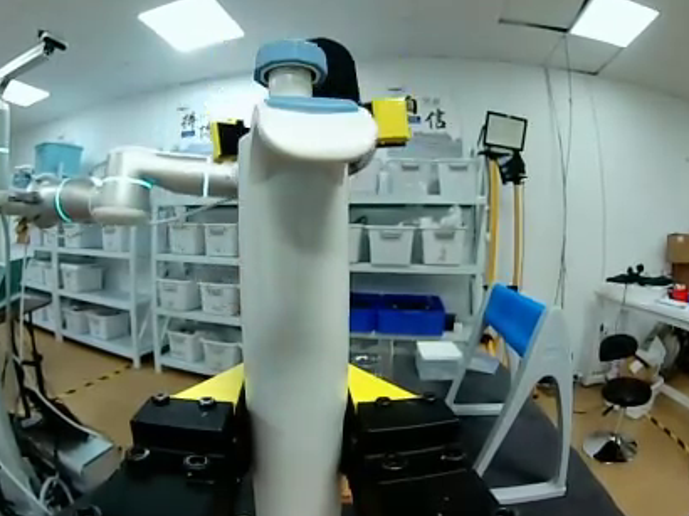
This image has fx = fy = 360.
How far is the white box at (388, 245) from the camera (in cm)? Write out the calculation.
Physical span ~ 25.1 cm
Opposite edges: (370, 245), (412, 245)
Apparent span = 412 - 370 = 42 px
Depth = focal length * physical span / apparent span = 360 * 25.1 / 42 = 215.1 cm
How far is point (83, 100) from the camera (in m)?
3.331
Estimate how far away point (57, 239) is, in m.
3.018
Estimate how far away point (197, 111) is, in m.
3.105
